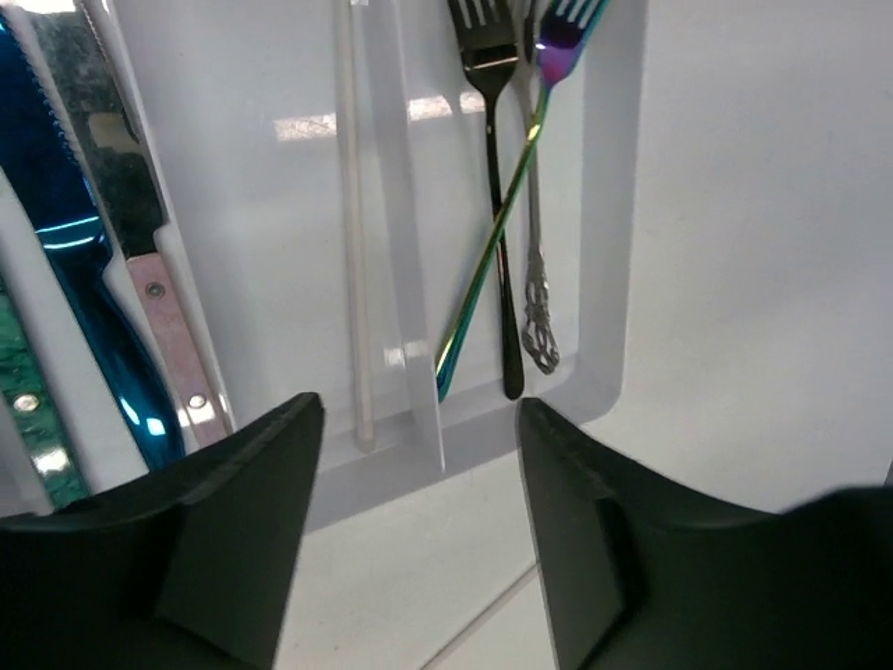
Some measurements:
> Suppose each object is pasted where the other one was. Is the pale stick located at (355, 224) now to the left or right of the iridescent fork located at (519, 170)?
right
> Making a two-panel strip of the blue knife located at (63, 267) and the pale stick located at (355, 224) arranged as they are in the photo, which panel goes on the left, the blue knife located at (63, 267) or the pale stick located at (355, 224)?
the blue knife
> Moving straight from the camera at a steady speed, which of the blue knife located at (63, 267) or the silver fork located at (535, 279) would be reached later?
the silver fork
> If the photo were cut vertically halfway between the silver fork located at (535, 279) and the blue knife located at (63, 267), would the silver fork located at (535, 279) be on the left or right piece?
right
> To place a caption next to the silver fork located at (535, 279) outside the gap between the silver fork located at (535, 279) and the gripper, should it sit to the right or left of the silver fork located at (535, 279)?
right
